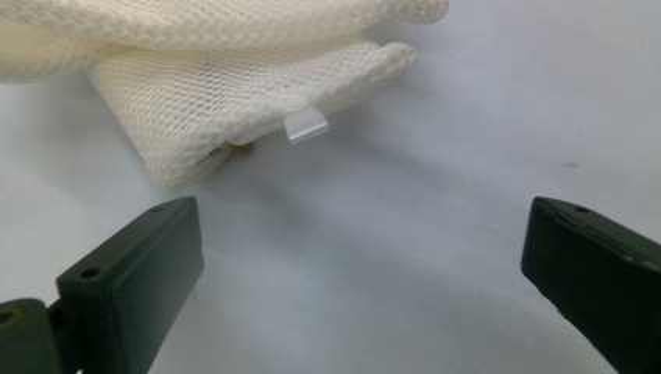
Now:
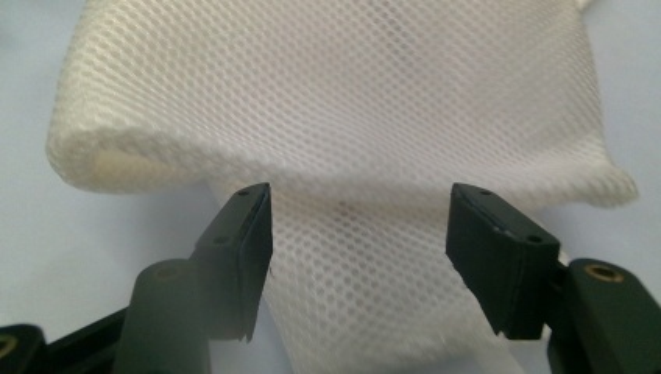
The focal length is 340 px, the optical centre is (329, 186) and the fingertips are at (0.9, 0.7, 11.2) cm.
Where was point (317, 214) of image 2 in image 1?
[183, 74]
